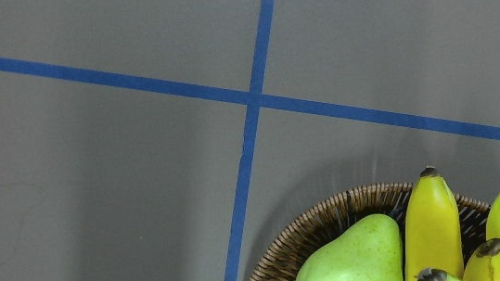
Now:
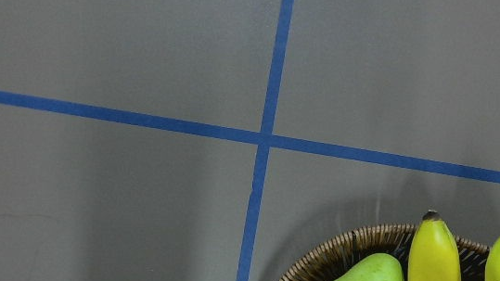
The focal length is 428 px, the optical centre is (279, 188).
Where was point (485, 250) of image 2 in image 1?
[487, 208]
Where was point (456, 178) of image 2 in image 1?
[456, 135]
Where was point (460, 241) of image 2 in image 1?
[460, 199]
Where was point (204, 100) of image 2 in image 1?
[189, 59]
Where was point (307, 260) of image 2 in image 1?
[300, 222]
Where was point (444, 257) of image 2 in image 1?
[443, 214]
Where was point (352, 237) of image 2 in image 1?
[347, 198]
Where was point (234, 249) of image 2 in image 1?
[225, 215]
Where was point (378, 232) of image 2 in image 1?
[374, 191]
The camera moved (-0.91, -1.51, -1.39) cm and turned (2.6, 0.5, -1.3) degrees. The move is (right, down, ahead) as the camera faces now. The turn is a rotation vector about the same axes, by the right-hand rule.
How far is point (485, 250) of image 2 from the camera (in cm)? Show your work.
In image 1: (487, 208)
Lens distortion: small
With the camera's turn undone = (487, 208) rotated by (-2.6, -0.5, 1.3) degrees = (482, 232)
Disparity in y = 232 - 250 = -18 px
Pixels from centre = 232 - 188 = 44 px
Depth = (focal length * move down - pixels from centre * move ahead) / disparity = (428 * (-1.51) - 44 * (-1.39)) / (-18) = (-646.28 - (-61.16)) / (-18) = -585.12 / (-18) = 32.5 cm
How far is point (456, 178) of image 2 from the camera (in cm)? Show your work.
In image 1: (456, 135)
Lens distortion: small
With the camera's turn undone = (456, 135) rotated by (-2.6, -0.5, 1.3) degrees = (452, 159)
Disparity in y = 159 - 178 = -19 px
Pixels from centre = 159 - 188 = -29 px
Depth = (focal length * move down - pixels from centre * move ahead) / disparity = (428 * (-1.51) - (-29) * (-1.39)) / (-19) = (-646.28 - 40.31) / (-19) = -686.59 / (-19) = 36.1 cm
